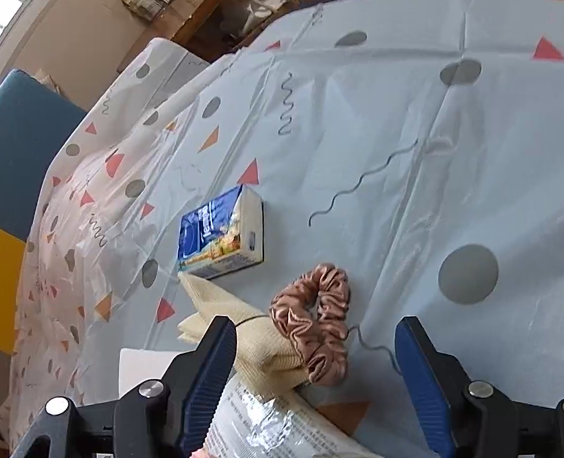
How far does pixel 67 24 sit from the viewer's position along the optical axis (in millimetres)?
827

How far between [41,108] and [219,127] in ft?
2.304

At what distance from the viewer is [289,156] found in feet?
0.859

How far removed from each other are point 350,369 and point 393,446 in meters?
0.049

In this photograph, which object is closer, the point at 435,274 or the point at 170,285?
the point at 435,274

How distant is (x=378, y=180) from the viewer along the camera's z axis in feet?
0.658

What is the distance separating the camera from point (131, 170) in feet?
1.452

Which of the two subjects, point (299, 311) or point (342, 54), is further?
point (342, 54)

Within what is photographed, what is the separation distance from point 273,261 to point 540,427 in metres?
0.195

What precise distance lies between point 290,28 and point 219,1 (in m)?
0.414

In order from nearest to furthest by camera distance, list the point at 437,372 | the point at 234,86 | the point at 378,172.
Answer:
the point at 437,372 < the point at 378,172 < the point at 234,86

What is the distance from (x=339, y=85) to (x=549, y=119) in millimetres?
166

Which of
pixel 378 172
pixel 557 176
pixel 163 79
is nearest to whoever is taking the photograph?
pixel 557 176

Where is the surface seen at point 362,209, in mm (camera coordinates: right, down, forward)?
(49, -12, 201)

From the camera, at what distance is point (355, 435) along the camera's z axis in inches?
5.96

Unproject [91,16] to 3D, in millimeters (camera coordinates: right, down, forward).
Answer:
(-685, -731, 867)

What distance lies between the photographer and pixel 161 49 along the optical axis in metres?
0.564

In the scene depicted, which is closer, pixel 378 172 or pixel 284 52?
pixel 378 172

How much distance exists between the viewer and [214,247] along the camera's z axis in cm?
23.8

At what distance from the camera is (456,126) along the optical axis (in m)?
0.176

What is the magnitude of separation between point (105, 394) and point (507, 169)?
1.398 feet

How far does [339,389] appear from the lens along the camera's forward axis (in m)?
0.168

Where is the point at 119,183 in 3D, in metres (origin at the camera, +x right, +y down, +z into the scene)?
(-0.231, -0.064, 0.434)
